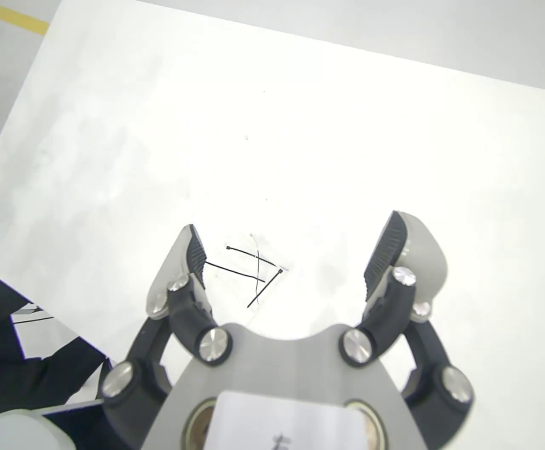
Prompt: How far away from the viewer does point (275,230) sit (mm)? No need to be exact. Answer in JSON.
Response: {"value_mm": 284}

Prompt: Work out which of point (401,18) and point (470,226) is closer to the camera. Answer in JSON.
Response: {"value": "point (470,226)"}

Prompt: For this image, determine the depth of point (143,177). Use mm. No need to be exact. Answer in JSON.
Response: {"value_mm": 330}

Prompt: How far does the camera sit from point (346,83) (mm)? No need to be exact. Answer in JSON.
Response: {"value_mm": 287}

Prompt: Let me know whether point (363,37) is farther from the camera than 200 millimetres. Answer in JSON.
Response: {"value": true}

Prompt: How far is point (73,35) from where the picture was taken (mm)? No need to be exact. Answer in JSON.
Response: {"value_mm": 392}

